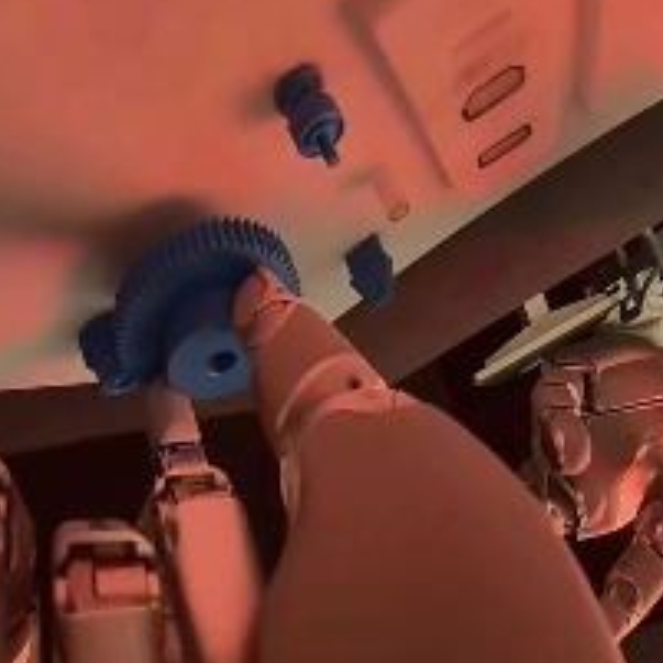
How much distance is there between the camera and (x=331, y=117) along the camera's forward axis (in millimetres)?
110

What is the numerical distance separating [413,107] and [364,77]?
0.058ft

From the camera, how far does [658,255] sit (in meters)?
1.077

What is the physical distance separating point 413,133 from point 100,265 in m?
0.111

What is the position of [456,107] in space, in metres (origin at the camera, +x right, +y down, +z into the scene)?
(0.040, -0.059, 0.140)

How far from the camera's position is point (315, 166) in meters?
0.148

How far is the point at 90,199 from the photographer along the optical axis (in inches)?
4.22

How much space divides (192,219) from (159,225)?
0.011 metres

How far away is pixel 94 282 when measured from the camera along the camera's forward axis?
0.133 m

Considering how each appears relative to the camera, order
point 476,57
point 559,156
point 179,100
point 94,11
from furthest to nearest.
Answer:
point 559,156 → point 476,57 → point 179,100 → point 94,11

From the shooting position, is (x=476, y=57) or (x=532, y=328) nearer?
(x=476, y=57)

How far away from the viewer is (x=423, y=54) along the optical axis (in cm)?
11.4

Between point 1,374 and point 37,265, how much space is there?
0.055 m

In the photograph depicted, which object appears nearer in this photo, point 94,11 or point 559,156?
point 94,11

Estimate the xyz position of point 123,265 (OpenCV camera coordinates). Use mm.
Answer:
(-66, -20, 136)

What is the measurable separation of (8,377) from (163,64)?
11.7cm

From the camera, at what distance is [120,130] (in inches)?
3.80

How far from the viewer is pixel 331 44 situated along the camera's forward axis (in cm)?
10.9

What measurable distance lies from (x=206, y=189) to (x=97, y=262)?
38 mm

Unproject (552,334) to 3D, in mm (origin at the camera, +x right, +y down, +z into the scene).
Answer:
(754, -21, 1450)

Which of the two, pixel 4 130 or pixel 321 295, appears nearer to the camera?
pixel 4 130

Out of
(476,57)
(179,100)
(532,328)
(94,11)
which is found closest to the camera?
(94,11)

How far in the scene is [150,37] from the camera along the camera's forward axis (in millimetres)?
82
